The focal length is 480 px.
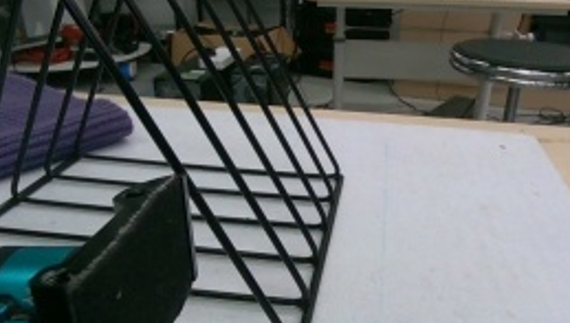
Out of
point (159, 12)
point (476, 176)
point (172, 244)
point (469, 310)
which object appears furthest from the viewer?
point (159, 12)

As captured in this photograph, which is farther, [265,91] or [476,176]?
[265,91]

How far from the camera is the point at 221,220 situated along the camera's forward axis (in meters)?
0.279

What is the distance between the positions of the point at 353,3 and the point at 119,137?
111.0 cm

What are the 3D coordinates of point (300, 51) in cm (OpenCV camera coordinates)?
(10.1, -65.3, 287.9)

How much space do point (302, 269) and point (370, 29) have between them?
2454 millimetres

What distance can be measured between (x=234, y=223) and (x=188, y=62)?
1.567 meters

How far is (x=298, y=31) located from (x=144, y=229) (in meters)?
2.876

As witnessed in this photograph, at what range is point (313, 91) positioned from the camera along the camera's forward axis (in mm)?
2687

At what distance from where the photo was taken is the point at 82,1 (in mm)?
3141

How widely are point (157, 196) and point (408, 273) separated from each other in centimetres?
17.3

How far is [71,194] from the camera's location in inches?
12.16

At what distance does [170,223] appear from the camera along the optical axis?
0.307 ft

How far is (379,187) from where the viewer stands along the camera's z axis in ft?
1.028

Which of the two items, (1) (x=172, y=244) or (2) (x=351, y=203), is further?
(2) (x=351, y=203)

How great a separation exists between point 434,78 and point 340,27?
424 mm

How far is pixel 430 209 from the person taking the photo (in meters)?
0.286

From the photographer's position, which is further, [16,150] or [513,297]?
[16,150]

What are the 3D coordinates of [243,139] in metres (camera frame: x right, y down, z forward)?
(-0.032, -0.017, 0.389)

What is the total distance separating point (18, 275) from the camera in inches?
3.01

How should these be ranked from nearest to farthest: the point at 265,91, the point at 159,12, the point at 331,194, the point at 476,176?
the point at 331,194 → the point at 476,176 → the point at 265,91 → the point at 159,12

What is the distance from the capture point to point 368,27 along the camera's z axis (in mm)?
2531

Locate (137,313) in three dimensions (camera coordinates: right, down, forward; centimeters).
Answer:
(-2.4, 2.5, 8.0)
